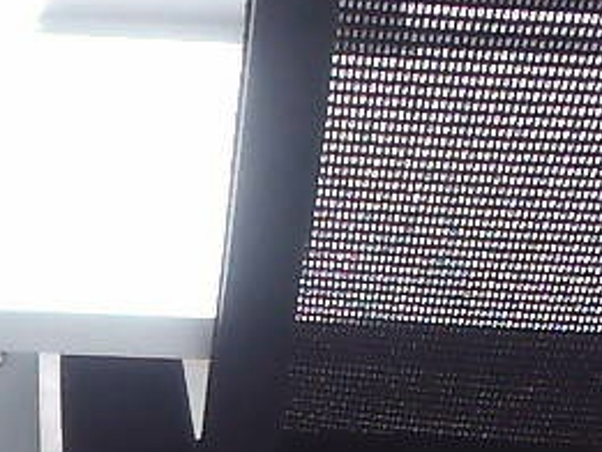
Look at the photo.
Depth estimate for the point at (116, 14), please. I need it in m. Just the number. 1.190
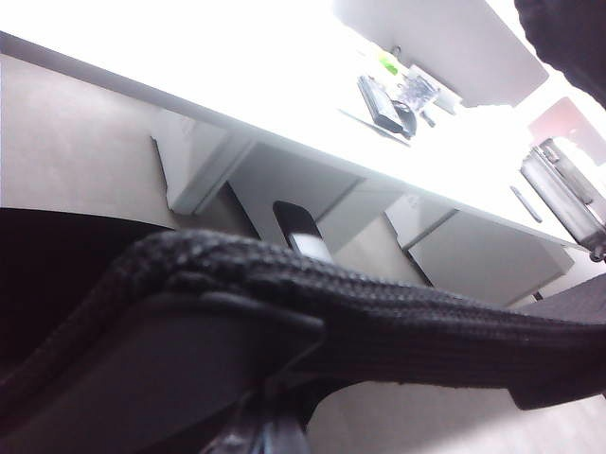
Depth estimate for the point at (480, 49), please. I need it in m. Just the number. 1.856
